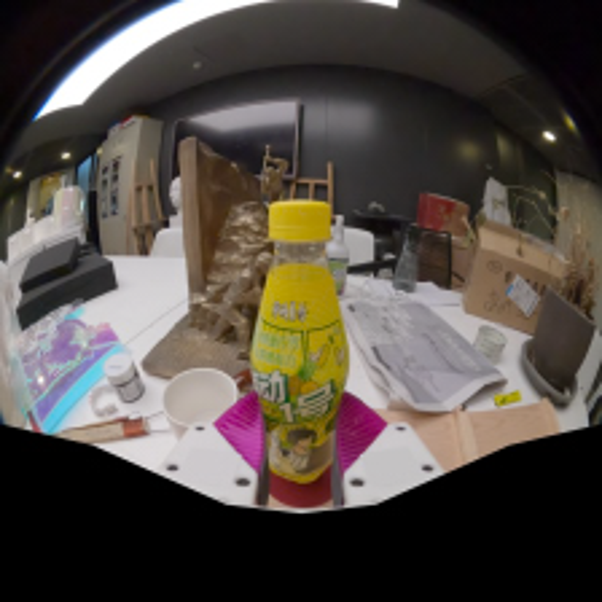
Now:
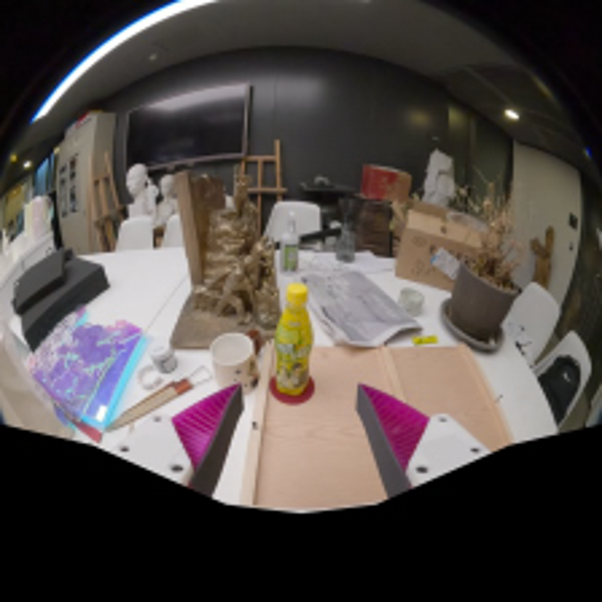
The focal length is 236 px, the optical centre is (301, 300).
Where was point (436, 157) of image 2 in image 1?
[491, 185]
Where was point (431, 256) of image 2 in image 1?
[506, 286]
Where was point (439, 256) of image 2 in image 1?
[515, 286]
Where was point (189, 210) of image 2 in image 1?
[193, 187]
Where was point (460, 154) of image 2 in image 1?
[511, 186]
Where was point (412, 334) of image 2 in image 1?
[495, 391]
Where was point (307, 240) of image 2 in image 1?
[358, 270]
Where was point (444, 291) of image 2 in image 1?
[519, 332]
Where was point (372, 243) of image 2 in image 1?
[428, 280]
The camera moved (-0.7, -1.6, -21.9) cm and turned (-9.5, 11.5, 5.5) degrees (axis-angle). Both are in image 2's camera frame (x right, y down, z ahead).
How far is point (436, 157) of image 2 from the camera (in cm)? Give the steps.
Match in image 1: (491, 185)
Lens distortion: too large to triangulate
Estimated depth ≈ 167.6 cm
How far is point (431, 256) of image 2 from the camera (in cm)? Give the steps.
Match in image 1: (506, 286)
Lens distortion: too large to triangulate
Estimated depth ≈ 81.2 cm
